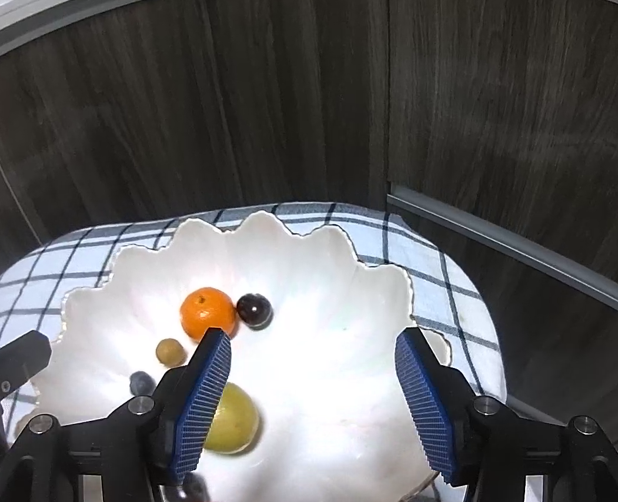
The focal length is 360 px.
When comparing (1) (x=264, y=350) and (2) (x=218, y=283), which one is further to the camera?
(2) (x=218, y=283)

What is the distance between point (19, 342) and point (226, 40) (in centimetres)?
60.8

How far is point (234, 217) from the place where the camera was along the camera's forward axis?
0.399m

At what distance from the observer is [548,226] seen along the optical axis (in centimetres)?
37.1

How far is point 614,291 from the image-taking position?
0.336 metres

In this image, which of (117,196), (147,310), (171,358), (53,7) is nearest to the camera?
(171,358)

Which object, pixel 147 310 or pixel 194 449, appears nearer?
pixel 194 449

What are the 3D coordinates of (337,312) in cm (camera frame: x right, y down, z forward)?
(2.1, 4.6, 27.1)

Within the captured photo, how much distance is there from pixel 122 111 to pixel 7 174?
22.7 cm

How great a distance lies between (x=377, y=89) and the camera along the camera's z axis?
1.418ft

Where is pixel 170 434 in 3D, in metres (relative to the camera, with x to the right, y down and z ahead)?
(-0.031, 0.042, 0.070)

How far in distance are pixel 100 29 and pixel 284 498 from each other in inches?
25.26

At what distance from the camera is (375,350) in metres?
0.241

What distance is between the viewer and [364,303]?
255mm

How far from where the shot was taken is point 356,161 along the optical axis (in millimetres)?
536

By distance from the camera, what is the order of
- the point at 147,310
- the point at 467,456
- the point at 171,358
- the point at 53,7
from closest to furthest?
1. the point at 467,456
2. the point at 171,358
3. the point at 147,310
4. the point at 53,7

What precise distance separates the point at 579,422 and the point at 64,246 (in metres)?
0.510

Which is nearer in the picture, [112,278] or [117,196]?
[112,278]

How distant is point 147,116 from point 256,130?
0.687ft

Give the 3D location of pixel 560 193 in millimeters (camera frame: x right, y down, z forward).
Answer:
(286, -63, 336)

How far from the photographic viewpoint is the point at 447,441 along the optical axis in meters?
0.069

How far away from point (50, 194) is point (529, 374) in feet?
2.841

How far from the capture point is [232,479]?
0.199 m
